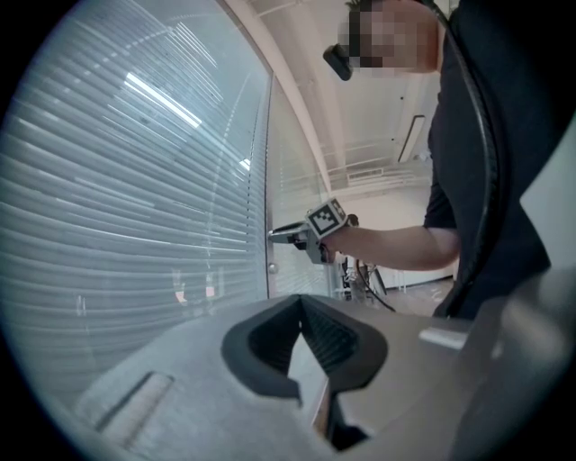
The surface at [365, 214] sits 318.7 cm from the camera.
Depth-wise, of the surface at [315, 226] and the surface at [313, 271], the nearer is the surface at [315, 226].
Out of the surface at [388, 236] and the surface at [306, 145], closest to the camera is the surface at [388, 236].
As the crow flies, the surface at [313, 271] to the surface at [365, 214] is 302.0 cm.
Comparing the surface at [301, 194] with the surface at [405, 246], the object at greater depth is the surface at [301, 194].
